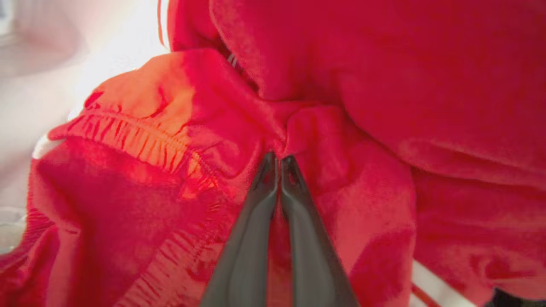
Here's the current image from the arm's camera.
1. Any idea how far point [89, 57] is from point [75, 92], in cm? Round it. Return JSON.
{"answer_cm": 2}
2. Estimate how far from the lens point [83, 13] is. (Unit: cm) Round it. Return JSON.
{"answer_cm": 10}
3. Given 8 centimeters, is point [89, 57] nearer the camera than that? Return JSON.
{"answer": false}
